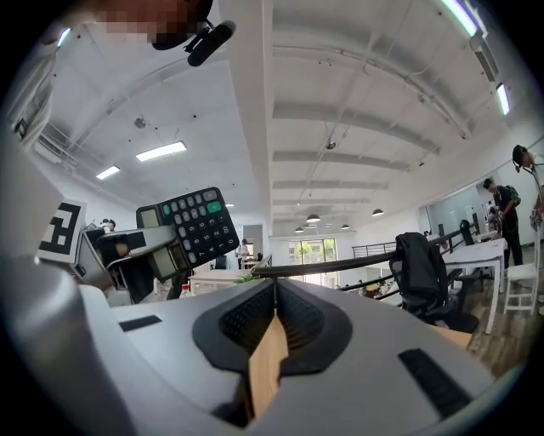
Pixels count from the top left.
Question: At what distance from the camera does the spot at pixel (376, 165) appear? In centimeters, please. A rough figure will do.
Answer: 365 centimeters

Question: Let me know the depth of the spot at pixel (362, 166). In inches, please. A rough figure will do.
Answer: 155 inches

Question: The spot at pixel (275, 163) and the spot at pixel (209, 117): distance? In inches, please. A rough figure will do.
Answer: 91 inches

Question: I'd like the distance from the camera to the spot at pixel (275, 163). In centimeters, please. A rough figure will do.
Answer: 394 centimeters

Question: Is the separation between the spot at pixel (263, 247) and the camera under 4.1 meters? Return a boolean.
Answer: False

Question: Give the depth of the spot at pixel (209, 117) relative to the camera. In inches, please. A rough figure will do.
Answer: 85 inches

